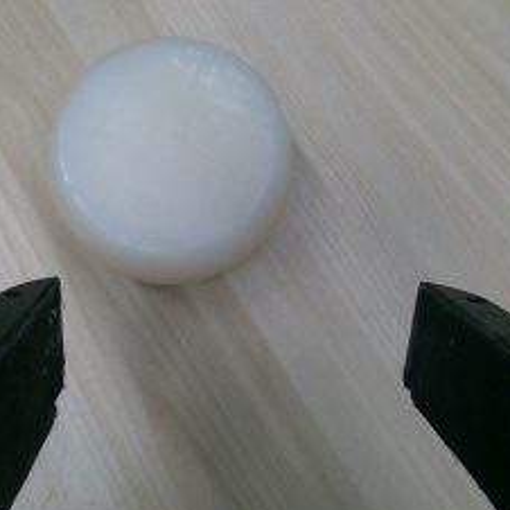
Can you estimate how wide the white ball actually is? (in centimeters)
About 6.2 centimetres
